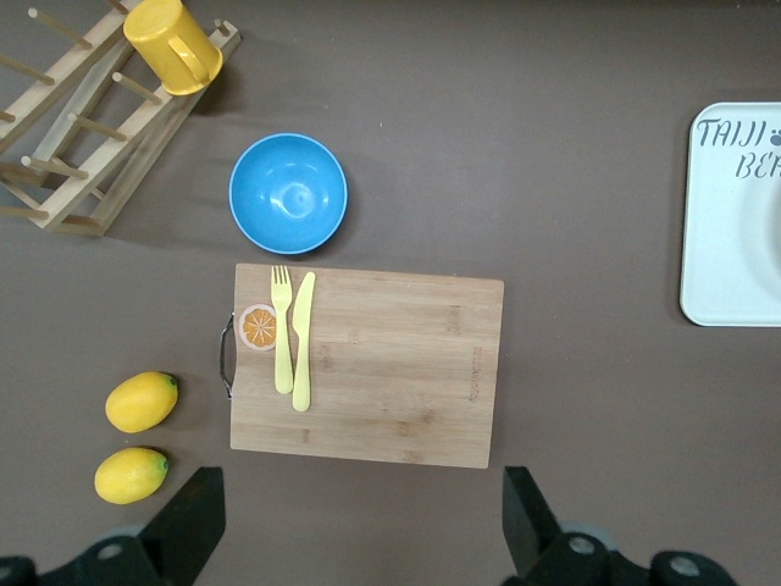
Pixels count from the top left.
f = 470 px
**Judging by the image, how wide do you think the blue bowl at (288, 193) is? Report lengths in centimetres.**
Approximately 13.5 centimetres.

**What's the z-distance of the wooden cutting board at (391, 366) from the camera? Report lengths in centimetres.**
Approximately 58.3 centimetres.

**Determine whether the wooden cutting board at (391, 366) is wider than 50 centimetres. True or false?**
False.

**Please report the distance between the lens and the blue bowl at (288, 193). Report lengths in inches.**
Approximately 22.2 inches.

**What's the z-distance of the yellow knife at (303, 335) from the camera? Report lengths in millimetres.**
Approximately 579 millimetres.

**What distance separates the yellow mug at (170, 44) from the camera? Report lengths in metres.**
Approximately 0.457 metres.

